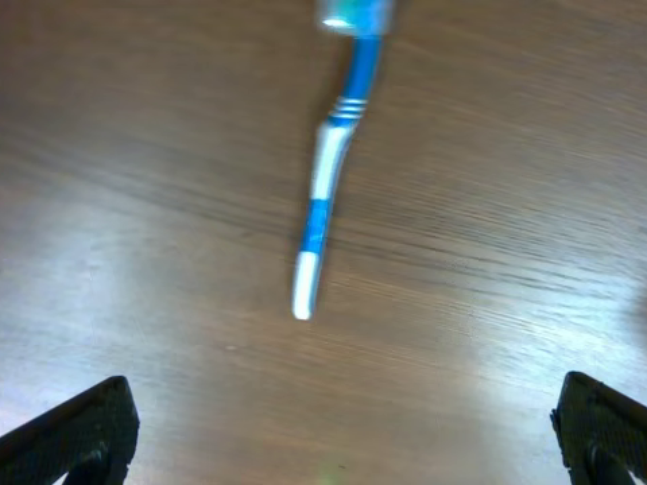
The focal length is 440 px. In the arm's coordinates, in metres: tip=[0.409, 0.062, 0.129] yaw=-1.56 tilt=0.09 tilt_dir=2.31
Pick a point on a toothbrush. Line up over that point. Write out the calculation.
Toothbrush: pixel (341, 121)
Spot straight below the gripper: (369, 174)
Gap right in the picture ≈ -0.013 m
Gap up in the picture ≈ 0.026 m
Picture right, in the arm's axes = (cos(yaw), sin(yaw)) = (cos(-1.56), sin(-1.56)) = (0.011, -1.000)
Picture up, in the arm's axes = (-sin(yaw), cos(yaw)) = (1.000, 0.011)
Move = gap right × picture right + gap up × picture up = -0.013 × (0.011, -1.000) + 0.026 × (1.000, 0.011) = (0.026, 0.013) m
Target = tip + move = (0.409, 0.062) + (0.026, 0.013) = (0.435, 0.075) m
Length of the move = √(0.026² + 0.013²) = 0.029 m
Lined up before the move (within 0.02 m)? 0.029 ≥ 0.02, so no
